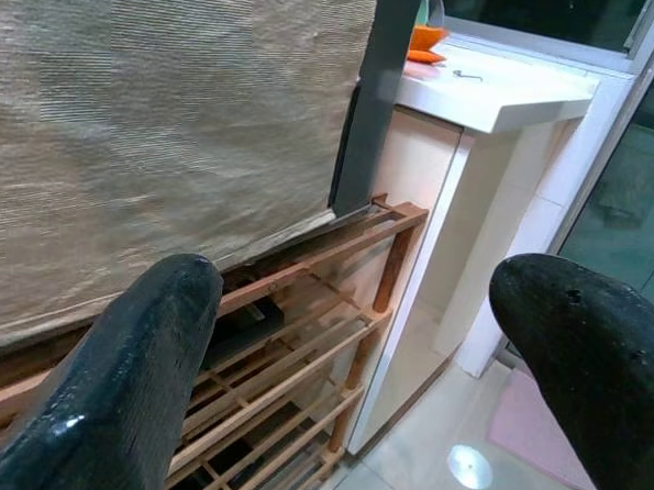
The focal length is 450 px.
the spot at <622, 383> or the spot at <434, 445> in front ... the spot at <622, 383>
depth of the spot at <82, 84> ... 21.3 centimetres
shallower of the spot at <569, 303> and the spot at <45, 197> ... the spot at <569, 303>
the spot at <621, 93> observed depth ... 86.0 centimetres
the spot at <278, 39> observed depth ... 29.1 centimetres
spatial distance the spot at <434, 445> to the spot at <622, 383> ... 100.8 centimetres
d(the spot at <45, 197>, the spot at <278, 39>) ... 17.4 centimetres
